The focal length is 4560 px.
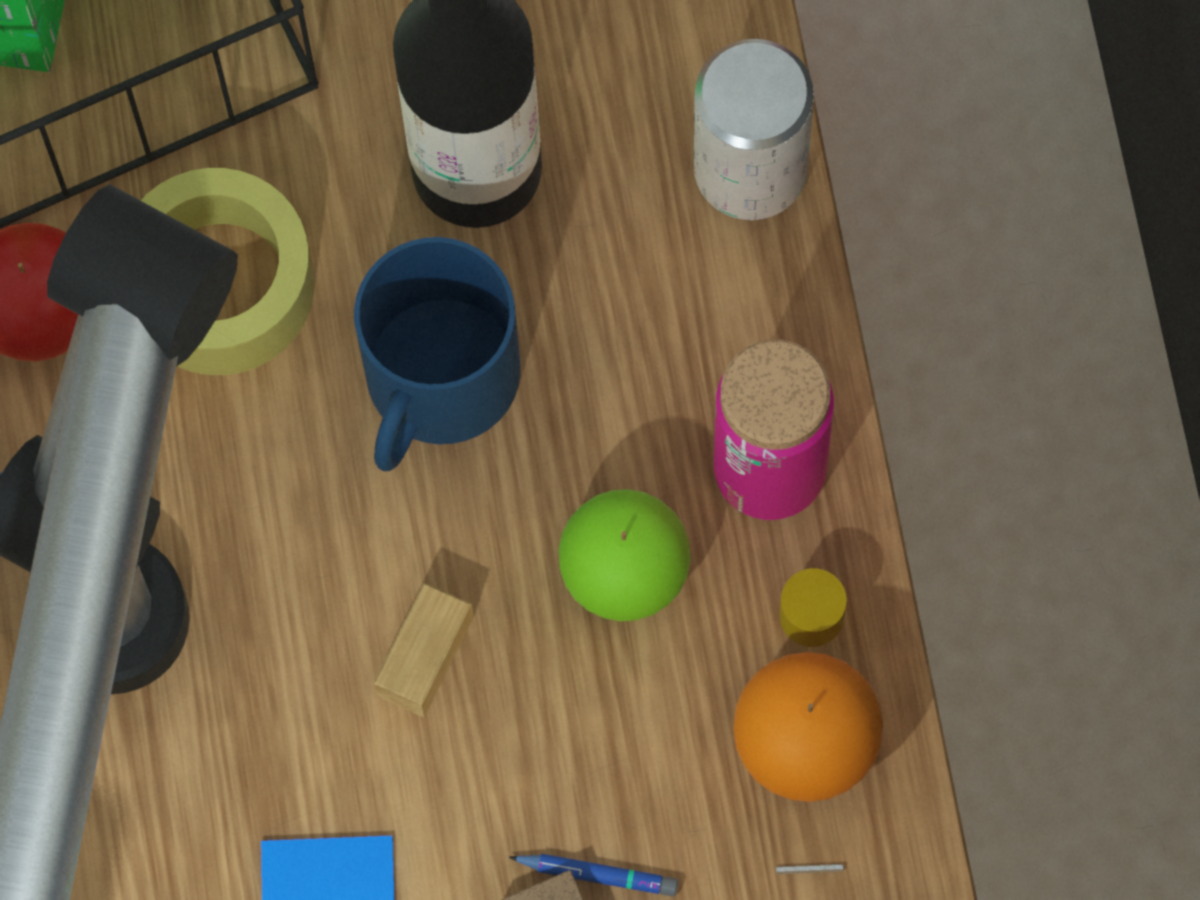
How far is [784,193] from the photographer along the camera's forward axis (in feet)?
8.548

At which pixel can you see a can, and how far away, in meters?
(752, 128), 2.522 meters

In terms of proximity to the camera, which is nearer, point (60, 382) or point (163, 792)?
point (60, 382)

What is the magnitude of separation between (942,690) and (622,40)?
0.720 m

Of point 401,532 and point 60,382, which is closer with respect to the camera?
point 60,382

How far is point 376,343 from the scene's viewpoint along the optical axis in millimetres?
2613

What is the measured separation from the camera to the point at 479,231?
263.6 centimetres

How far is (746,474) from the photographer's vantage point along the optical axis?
8.216 feet

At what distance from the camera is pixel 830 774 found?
2476 millimetres

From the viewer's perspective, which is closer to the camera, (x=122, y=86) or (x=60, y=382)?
(x=60, y=382)

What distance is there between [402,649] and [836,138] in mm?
924

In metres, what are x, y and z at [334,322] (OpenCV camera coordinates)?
(-0.153, -0.073, 2.621)

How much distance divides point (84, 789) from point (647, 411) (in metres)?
0.499

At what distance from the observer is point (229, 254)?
89.22 inches

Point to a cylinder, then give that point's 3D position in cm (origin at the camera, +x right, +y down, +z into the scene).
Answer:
(812, 607), at (11.8, 8.8, 253.1)

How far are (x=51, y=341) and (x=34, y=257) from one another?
0.159 feet

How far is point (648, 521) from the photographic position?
2.515 meters

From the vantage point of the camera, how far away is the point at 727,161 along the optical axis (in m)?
2.550

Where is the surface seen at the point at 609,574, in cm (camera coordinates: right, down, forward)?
(0.5, 6.9, 250.9)
